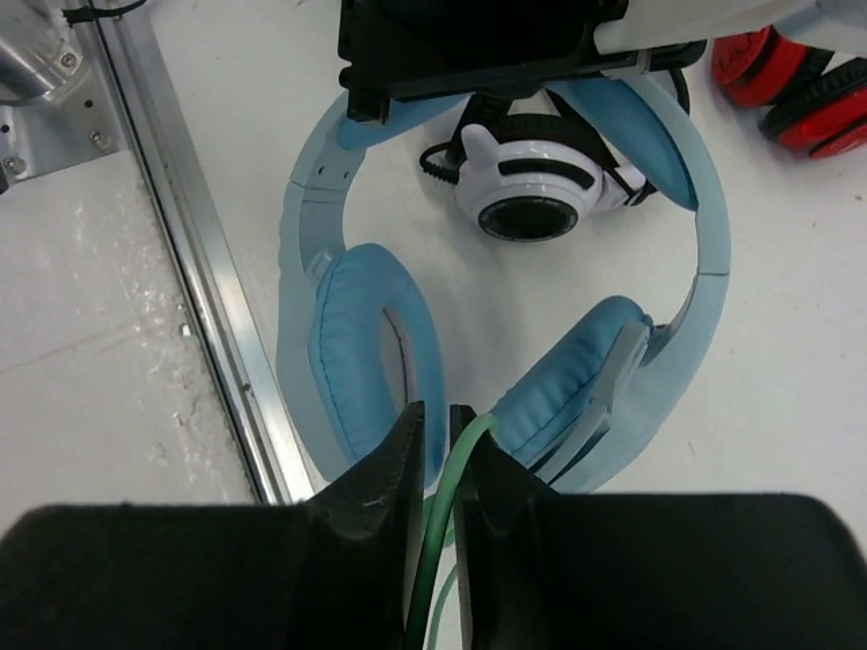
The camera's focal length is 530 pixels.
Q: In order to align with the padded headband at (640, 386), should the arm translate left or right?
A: right
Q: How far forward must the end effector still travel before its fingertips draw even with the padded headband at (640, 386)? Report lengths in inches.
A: 1.2 inches
